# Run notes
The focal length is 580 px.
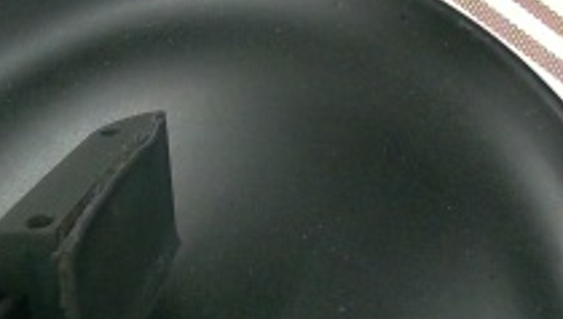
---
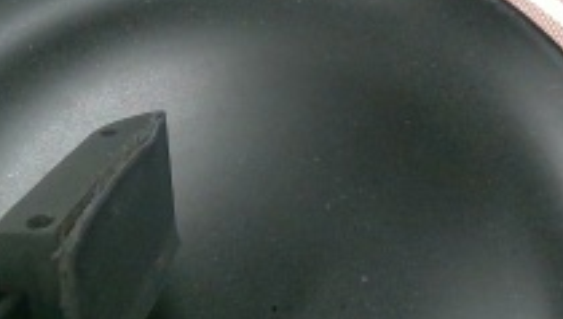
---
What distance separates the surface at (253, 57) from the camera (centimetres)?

15.7

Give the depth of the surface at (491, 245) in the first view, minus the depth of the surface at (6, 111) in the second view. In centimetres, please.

2.8

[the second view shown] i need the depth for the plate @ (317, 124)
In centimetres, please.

15.6

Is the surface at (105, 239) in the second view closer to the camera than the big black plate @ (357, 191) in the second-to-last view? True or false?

true

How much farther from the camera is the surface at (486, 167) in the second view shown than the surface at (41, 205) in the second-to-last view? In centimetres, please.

9.0

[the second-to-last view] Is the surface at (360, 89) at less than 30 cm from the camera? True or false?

true

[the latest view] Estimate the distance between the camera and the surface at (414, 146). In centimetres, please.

16.0

